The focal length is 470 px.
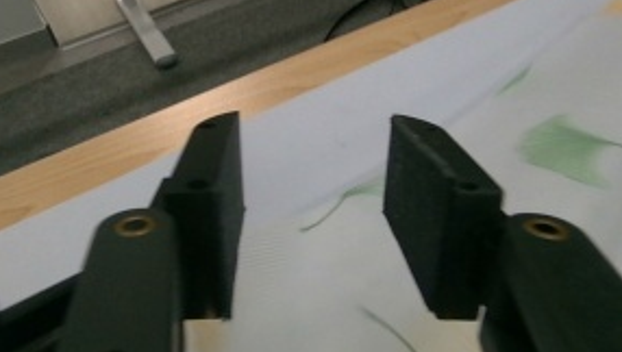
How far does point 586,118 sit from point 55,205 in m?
0.333

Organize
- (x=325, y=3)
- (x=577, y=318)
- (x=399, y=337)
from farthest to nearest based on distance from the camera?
(x=325, y=3), (x=399, y=337), (x=577, y=318)

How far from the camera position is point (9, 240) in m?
0.243

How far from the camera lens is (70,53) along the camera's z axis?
1.387 metres

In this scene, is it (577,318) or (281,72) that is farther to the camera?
(281,72)

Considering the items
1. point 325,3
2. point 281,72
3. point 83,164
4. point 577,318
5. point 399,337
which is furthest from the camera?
point 325,3

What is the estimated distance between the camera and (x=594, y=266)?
0.229 ft

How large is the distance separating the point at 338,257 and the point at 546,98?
0.619 ft

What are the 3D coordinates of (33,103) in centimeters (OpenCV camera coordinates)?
(-76.4, -20.0, 123.9)

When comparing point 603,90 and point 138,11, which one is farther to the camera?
point 138,11

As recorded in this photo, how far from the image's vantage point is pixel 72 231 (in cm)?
24.8

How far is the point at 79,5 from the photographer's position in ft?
4.945

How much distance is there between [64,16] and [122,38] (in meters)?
0.220

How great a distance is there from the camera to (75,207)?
0.259 m

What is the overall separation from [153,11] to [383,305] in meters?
1.562

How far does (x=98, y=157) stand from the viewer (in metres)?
0.296

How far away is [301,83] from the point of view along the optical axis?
33.4 cm

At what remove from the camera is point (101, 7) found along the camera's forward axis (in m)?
1.499

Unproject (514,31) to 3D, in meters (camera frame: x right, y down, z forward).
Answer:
(0.158, -0.113, 0.375)

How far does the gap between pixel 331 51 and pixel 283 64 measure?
0.130 feet

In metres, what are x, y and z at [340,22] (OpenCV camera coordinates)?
(0.092, -0.492, 1.506)

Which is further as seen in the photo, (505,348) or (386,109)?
(386,109)

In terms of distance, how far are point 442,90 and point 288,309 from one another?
189 millimetres
